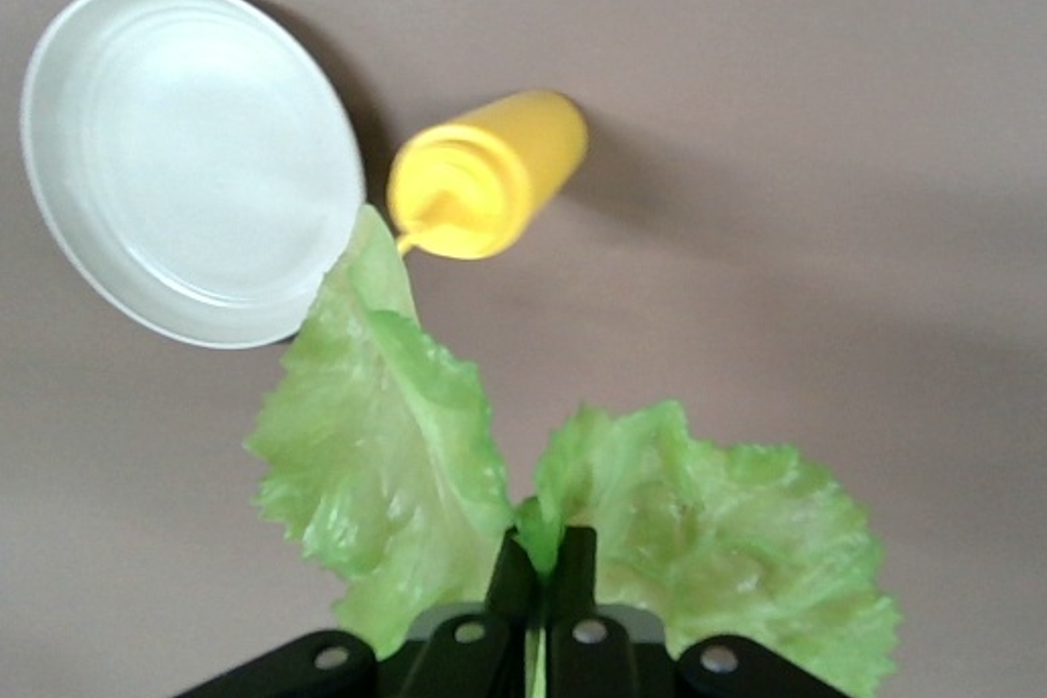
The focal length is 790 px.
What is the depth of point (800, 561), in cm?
15.4
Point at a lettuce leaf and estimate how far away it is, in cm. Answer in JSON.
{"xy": [729, 540], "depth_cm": 15.3}
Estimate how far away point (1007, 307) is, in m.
0.386
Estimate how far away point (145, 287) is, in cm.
45.7
